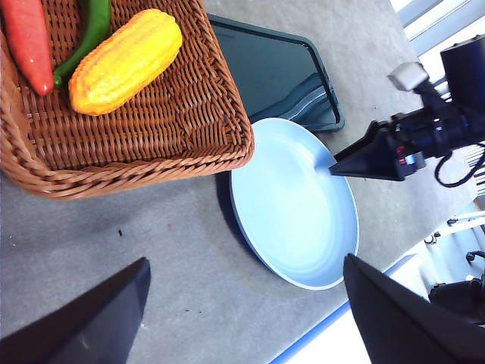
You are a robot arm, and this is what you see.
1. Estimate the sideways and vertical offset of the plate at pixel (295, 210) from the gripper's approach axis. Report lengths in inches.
2.2in to the right and 4.1in down
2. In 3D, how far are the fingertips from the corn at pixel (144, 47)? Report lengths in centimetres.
Around 22.6cm
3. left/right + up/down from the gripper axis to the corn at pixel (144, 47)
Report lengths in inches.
3.3in to the left and 3.0in up
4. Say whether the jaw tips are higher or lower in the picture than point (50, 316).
Higher
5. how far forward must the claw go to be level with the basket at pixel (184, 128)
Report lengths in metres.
Around 0.224m
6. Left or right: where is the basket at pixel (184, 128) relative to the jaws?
Left
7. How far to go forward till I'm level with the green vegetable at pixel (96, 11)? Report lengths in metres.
Around 0.212m
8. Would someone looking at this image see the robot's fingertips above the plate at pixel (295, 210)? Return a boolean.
False
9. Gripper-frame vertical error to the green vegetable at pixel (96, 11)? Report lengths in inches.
4.1in up
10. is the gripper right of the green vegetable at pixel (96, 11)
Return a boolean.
True
